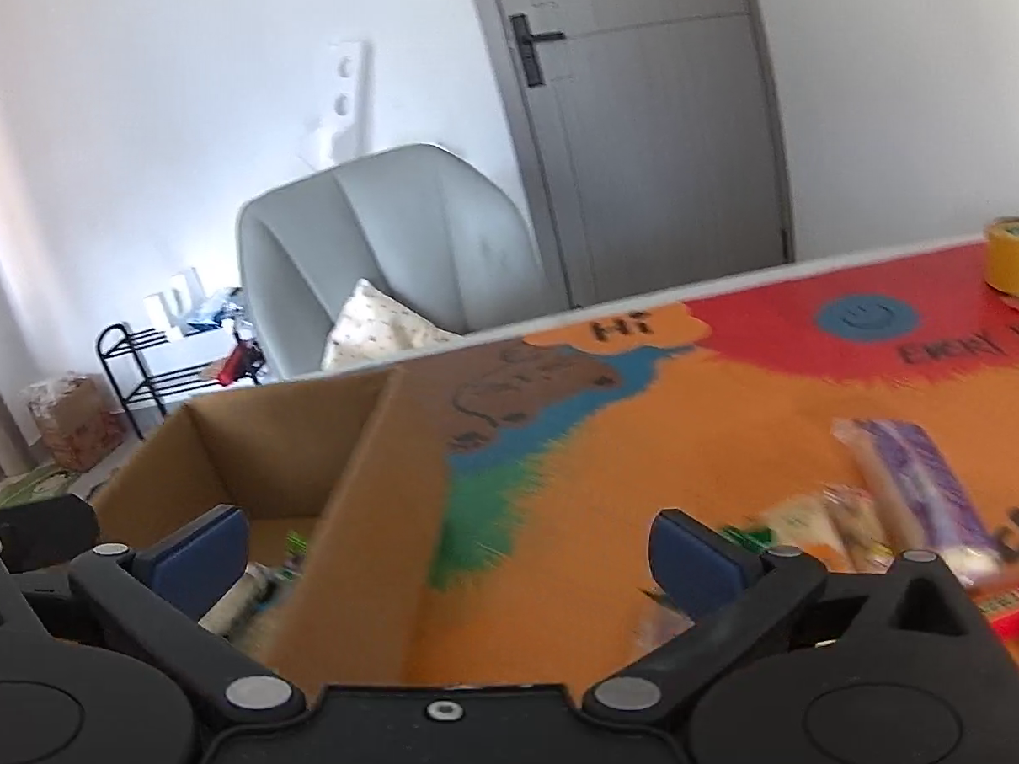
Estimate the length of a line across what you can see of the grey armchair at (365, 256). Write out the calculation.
Physical size ≈ 44.5 cm
Edges: (244, 287), (523, 218)
Size in pixels = sqrt((523 - 244)^2 + (287 - 218)^2) = 287 px
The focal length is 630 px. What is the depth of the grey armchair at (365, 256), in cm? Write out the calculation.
Depth = focal length * physical size / size in pixels = 630 * 44.5 / 287 = 97.7 cm
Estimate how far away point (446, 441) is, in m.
0.46
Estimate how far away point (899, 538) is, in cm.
22.7
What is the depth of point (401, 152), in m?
1.04
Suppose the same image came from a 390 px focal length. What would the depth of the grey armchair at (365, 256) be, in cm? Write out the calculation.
Depth = focal length * physical size / size in pixels = 390 * 44.5 / 287 = 60.5 cm
